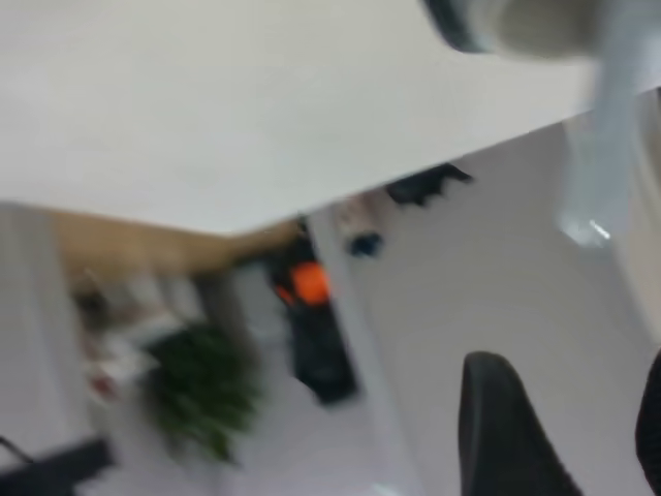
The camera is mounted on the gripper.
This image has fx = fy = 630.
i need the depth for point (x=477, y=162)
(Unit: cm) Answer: ~141.6 cm.
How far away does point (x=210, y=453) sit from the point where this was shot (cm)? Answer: ~406.9 cm.
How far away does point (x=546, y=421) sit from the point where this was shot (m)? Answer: ~1.347 m.
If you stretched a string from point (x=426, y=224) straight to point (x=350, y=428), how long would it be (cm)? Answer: ~256.2 cm.
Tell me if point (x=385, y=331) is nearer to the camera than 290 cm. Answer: Yep.
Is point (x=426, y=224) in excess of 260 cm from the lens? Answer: Nope.
